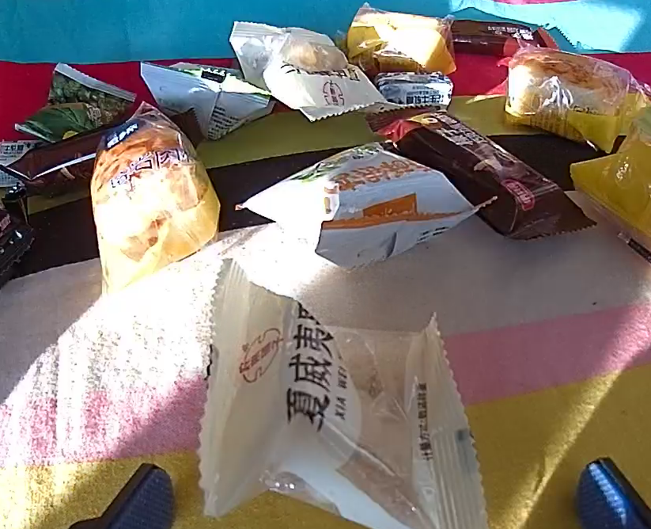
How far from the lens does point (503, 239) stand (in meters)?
0.162

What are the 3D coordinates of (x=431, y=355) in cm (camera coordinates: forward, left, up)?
(13.0, -2.9, -2.5)

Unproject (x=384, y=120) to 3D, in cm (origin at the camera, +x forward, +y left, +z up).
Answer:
(20.4, -2.4, 6.3)

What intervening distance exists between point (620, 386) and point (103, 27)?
327 millimetres

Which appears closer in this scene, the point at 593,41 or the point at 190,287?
the point at 190,287

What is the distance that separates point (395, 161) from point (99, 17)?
238 mm

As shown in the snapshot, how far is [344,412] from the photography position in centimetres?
8.5

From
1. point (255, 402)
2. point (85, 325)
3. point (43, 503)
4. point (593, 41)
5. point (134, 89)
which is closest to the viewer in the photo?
point (255, 402)

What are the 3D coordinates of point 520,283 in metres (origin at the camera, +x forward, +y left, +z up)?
(0.148, -0.062, -0.005)

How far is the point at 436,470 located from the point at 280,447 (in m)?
0.041

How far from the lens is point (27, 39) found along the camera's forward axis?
0.240 m

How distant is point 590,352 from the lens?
12.7 centimetres

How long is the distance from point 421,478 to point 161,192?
11.1 cm

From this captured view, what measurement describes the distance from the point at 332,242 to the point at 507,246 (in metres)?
0.066

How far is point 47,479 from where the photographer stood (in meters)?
0.114

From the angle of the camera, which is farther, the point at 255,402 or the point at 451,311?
the point at 451,311

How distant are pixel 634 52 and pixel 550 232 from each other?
0.250 metres

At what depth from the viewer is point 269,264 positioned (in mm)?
163

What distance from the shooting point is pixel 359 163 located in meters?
0.150

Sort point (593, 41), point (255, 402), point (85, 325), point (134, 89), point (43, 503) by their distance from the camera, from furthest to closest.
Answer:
point (593, 41), point (134, 89), point (85, 325), point (43, 503), point (255, 402)

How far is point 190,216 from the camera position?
155 millimetres

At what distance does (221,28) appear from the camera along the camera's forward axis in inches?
10.93

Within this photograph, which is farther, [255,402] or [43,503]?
[43,503]
